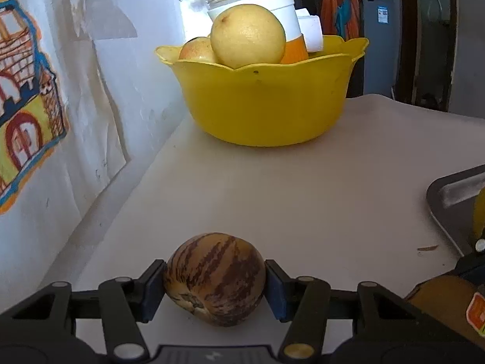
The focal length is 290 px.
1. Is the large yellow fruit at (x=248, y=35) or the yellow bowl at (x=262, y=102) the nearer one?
large yellow fruit
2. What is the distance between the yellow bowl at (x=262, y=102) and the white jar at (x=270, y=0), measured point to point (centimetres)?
9.2
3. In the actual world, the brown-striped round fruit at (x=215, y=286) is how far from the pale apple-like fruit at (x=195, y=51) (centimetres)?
18.7
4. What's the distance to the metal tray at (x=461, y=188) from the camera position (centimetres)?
18.4
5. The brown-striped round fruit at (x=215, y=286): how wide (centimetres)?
4.7
